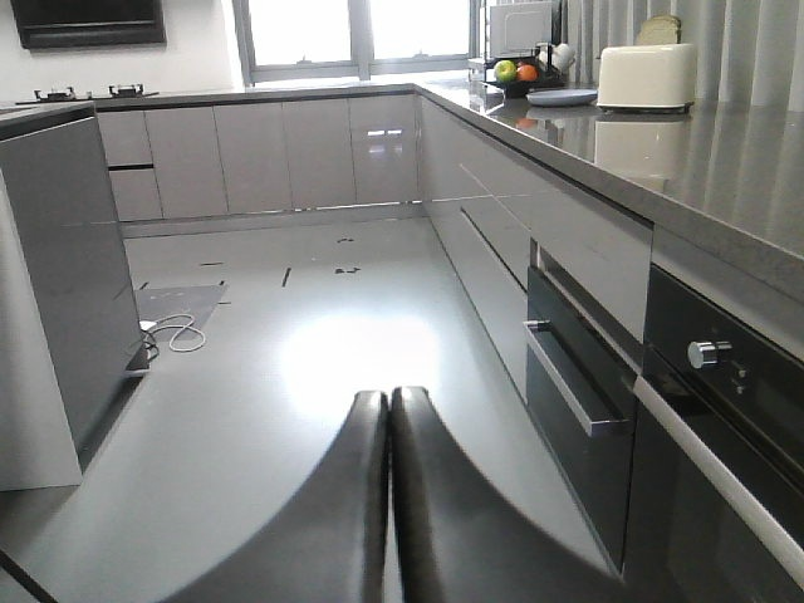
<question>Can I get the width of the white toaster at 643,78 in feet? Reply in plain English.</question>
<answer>I'd estimate 0.5 feet.</answer>
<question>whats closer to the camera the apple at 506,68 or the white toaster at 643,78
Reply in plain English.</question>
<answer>Pretty sure it's the white toaster.</answer>
